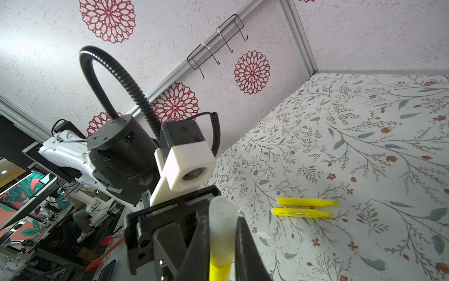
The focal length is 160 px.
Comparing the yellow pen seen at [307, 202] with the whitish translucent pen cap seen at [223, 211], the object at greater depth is the yellow pen.
